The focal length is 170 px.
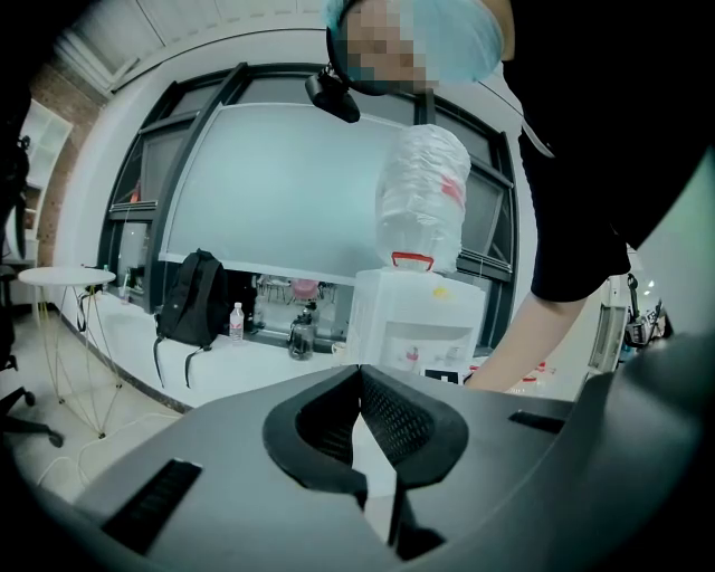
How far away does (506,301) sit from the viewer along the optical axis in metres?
1.177

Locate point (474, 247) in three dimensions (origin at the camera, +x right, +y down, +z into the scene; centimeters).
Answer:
(93.6, -28.9, 118.7)

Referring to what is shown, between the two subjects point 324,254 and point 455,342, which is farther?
point 324,254

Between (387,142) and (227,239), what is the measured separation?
4.100ft

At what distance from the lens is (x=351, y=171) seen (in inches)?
37.91

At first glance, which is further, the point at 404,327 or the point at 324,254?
the point at 324,254

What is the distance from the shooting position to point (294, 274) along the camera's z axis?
3.229 ft

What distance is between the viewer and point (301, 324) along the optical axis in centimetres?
80.6

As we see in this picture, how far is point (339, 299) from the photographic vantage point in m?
1.101

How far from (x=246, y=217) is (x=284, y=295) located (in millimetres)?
558

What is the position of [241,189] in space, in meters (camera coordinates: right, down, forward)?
(-0.730, -0.591, 0.852)

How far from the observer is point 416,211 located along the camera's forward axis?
0.377 metres

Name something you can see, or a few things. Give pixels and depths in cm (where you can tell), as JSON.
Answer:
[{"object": "white water dispenser", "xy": [420, 317]}, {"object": "black backpack", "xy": [191, 296]}, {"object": "plastic-wrapped bottle", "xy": [422, 197], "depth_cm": 37.0}]

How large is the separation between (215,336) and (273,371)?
16.70 inches

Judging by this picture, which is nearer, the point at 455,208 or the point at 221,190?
the point at 455,208

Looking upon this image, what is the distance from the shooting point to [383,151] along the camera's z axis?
97.8cm

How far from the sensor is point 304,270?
0.991 m

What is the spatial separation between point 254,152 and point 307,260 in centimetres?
82.8
